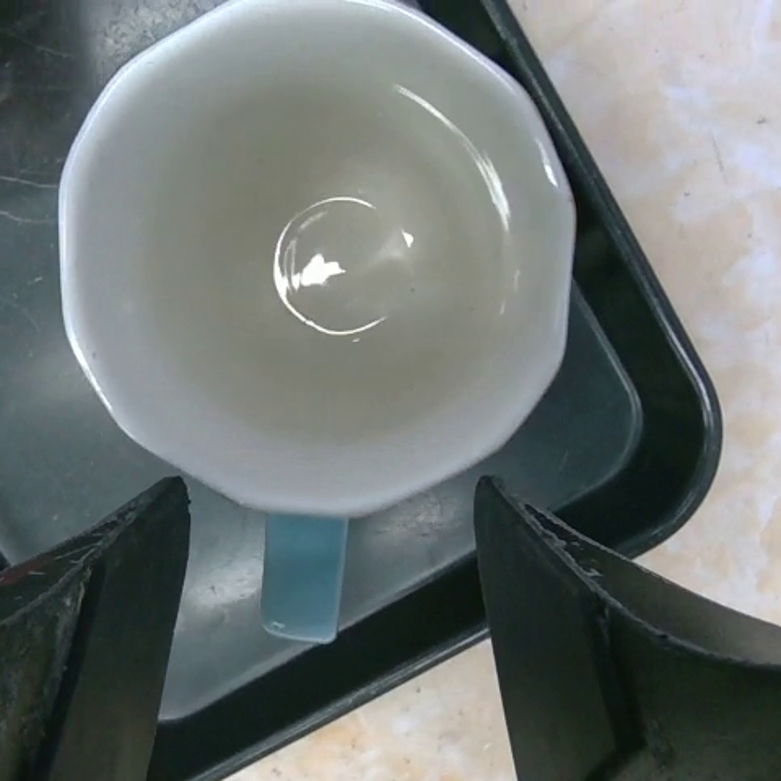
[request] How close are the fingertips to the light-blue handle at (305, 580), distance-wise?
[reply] 2.3 centimeters
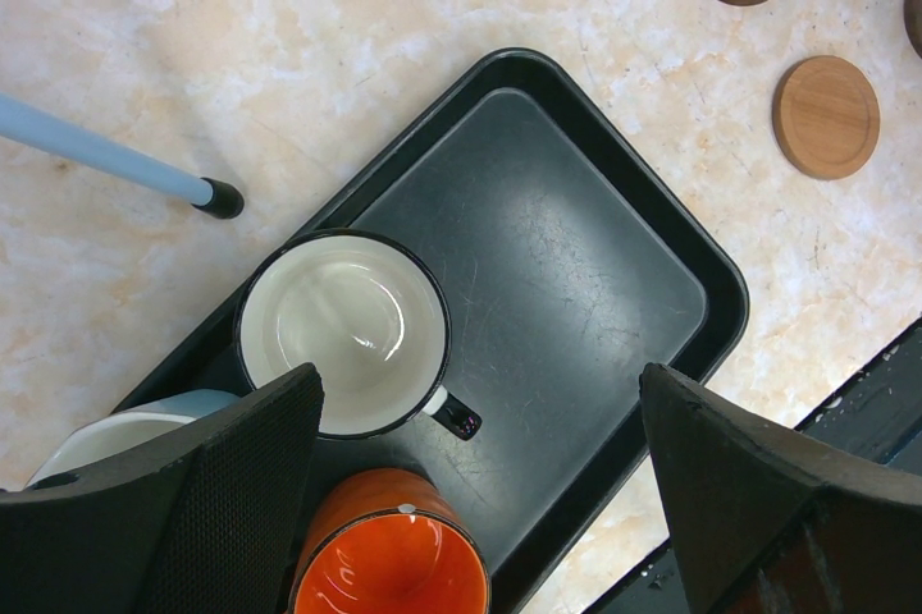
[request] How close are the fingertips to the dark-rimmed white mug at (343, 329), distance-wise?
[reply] 11.1 centimeters
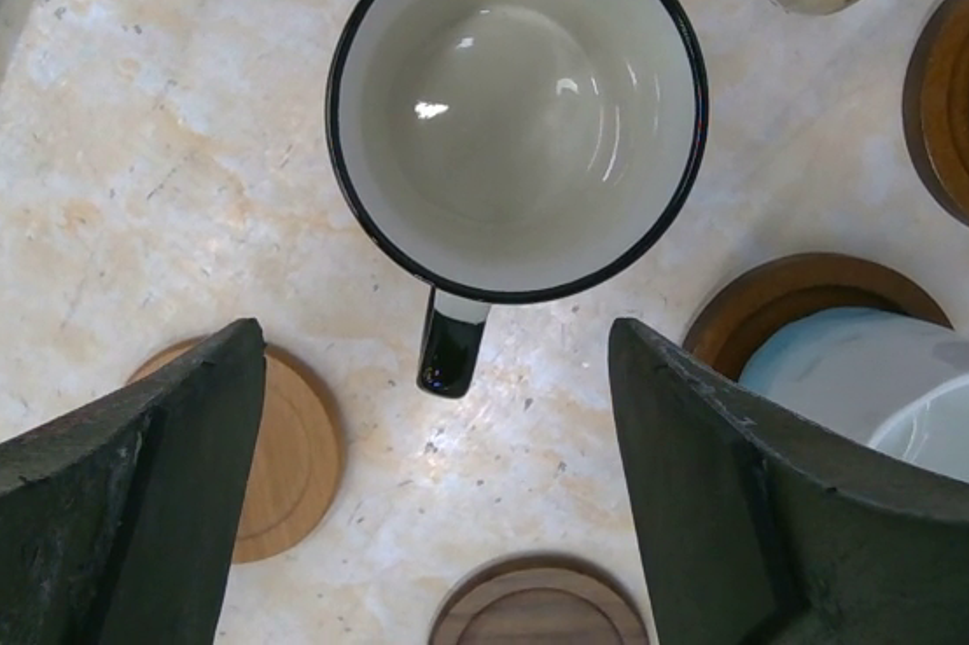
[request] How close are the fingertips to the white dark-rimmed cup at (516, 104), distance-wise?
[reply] 14.1 centimeters
